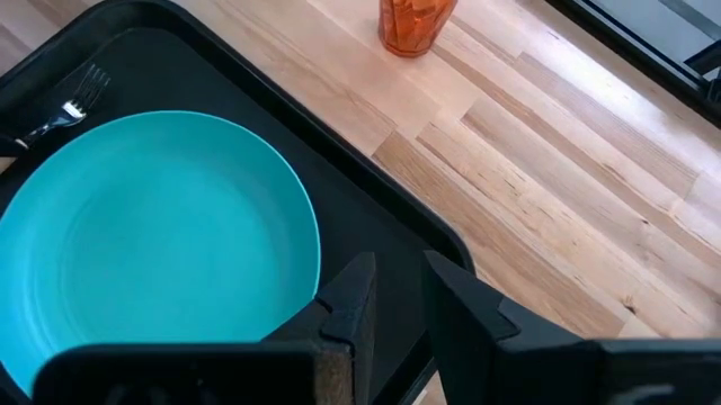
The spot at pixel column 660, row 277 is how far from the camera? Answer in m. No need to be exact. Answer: 0.36
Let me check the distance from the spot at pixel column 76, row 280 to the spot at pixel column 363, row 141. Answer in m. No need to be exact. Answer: 0.28
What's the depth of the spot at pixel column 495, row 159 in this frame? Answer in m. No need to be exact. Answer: 0.37
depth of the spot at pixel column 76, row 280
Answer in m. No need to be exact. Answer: 0.31
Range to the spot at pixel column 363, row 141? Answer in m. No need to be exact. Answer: 0.36
